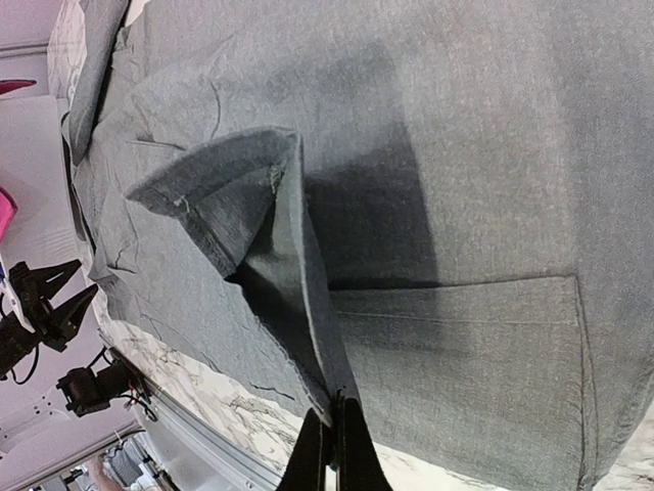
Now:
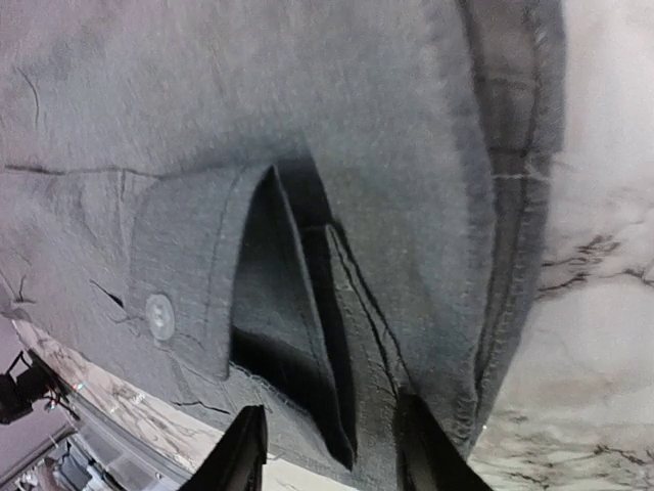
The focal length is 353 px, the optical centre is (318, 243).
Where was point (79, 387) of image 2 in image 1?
[176, 392]
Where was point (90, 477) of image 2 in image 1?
[141, 473]
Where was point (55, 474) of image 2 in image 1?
[105, 464]
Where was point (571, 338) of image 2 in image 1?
out of view
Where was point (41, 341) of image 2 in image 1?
[132, 339]
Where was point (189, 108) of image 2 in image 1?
[471, 169]
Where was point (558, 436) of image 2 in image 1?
out of view
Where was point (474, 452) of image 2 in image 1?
[621, 456]
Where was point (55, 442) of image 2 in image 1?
[120, 437]
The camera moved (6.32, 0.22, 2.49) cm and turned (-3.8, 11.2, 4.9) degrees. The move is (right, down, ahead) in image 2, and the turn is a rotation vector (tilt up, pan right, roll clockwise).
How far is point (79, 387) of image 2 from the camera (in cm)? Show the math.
Match in image 1: (176, 392)
Lens distortion: too large to triangulate
Estimated depth ~ 36.8 cm
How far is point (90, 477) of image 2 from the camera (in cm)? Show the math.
Match in image 1: (141, 473)
Lens distortion: too large to triangulate
Estimated depth ~ 105.6 cm
